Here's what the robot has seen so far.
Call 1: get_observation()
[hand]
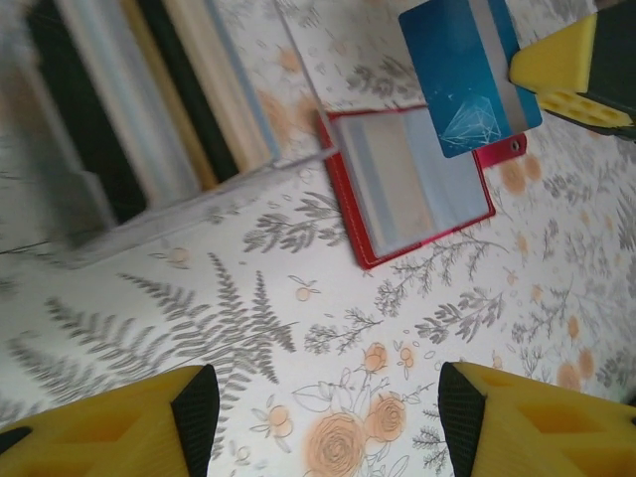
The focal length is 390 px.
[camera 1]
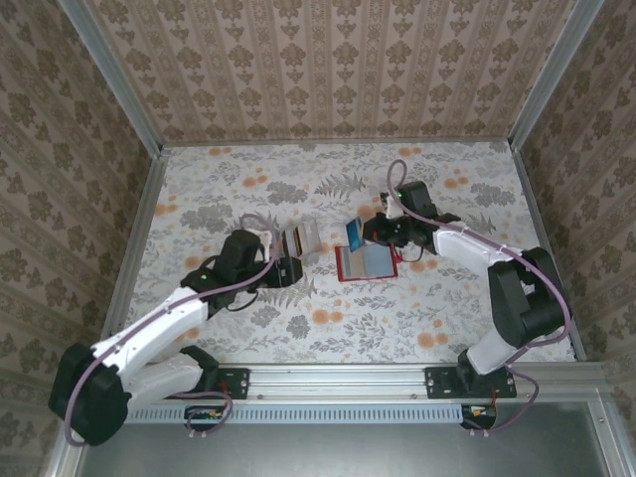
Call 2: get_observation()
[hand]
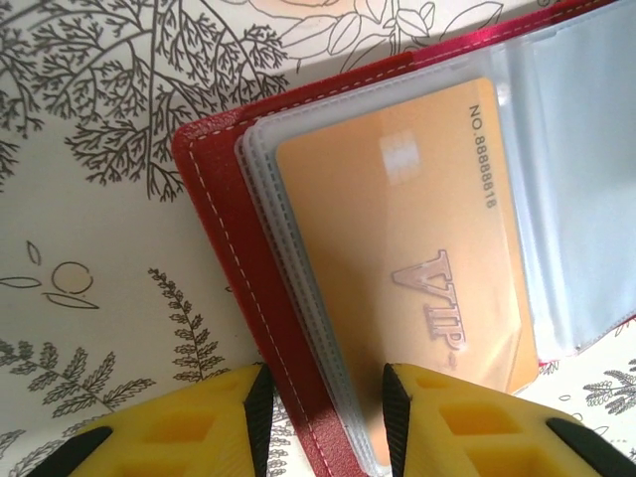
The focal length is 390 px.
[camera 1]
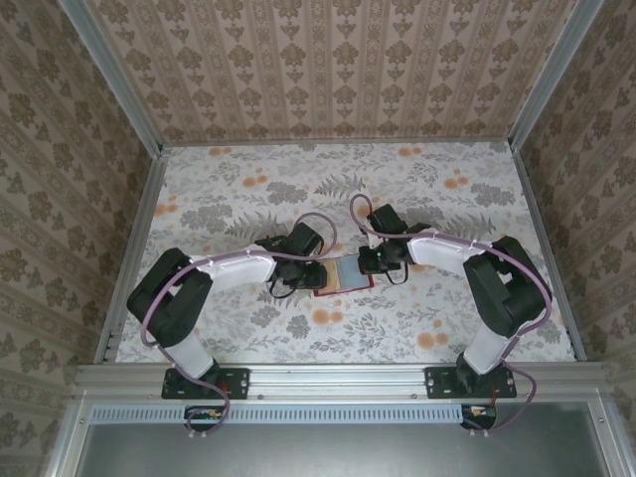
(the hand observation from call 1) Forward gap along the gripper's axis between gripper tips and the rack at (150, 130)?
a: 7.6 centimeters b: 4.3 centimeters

a

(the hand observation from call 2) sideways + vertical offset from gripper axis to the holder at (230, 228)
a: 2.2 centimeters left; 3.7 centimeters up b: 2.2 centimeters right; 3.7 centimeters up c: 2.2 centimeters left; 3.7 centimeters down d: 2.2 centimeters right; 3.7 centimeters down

a

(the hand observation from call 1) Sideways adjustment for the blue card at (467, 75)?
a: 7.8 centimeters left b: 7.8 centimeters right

b

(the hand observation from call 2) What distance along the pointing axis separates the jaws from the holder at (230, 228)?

0.7 centimeters

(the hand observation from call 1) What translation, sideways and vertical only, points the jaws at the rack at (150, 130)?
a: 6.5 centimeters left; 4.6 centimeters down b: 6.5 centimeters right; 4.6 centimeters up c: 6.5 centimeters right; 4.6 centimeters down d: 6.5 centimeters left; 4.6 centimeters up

d

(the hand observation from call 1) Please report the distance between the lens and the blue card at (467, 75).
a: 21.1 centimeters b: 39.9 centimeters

a

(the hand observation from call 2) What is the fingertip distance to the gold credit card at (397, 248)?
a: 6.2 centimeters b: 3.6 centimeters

b

